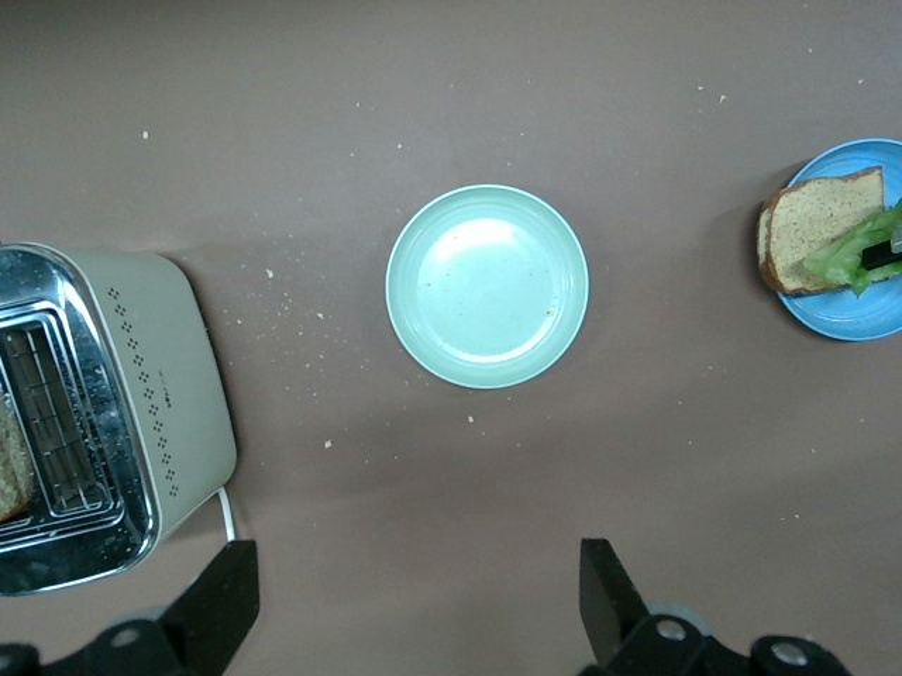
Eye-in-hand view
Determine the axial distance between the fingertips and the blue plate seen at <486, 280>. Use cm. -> 40.0
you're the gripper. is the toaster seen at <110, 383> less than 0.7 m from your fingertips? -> yes
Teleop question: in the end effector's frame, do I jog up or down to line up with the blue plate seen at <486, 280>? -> up
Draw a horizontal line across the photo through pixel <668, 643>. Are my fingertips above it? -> yes
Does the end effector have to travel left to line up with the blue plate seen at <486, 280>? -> no
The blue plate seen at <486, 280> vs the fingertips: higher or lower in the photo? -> higher
